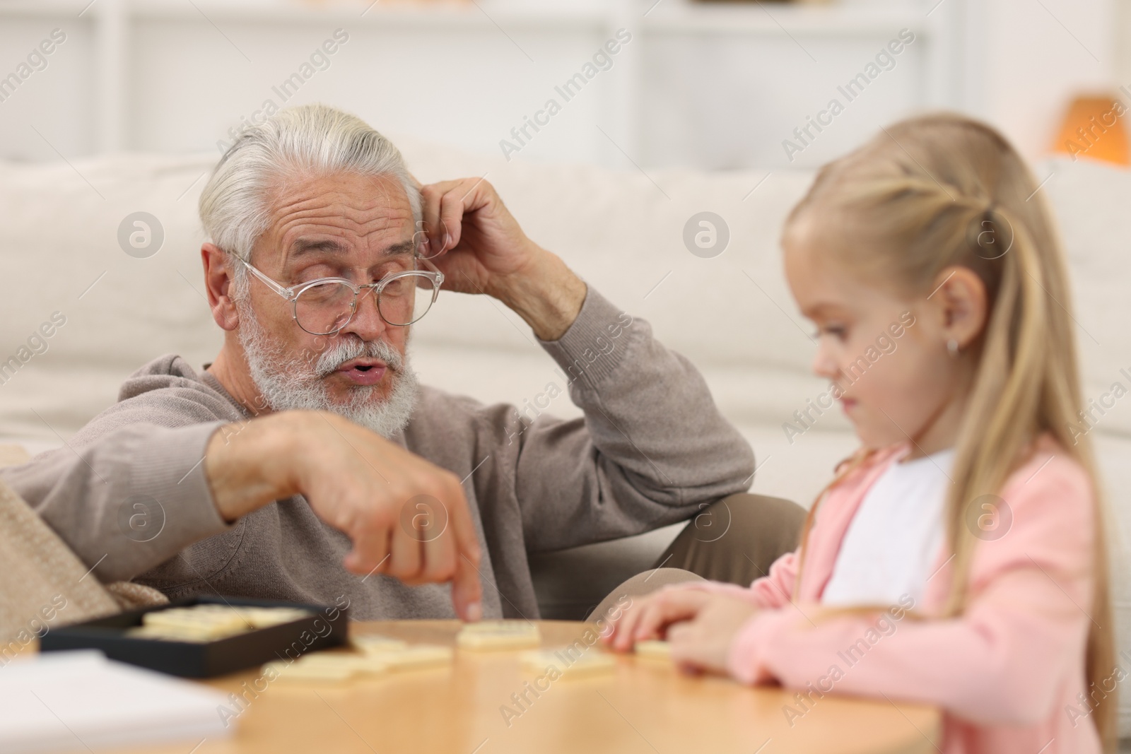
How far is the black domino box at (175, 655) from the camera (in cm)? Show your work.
Edge pixels: (39, 638), (348, 638)
True span ≈ 18.8 cm
Span in the image = 348 - 39 = 309 px
Focal length ≈ 3750 px
Depth = focal length · true span / span in the image = 3750 · 18.8 / 309 = 228.2 cm
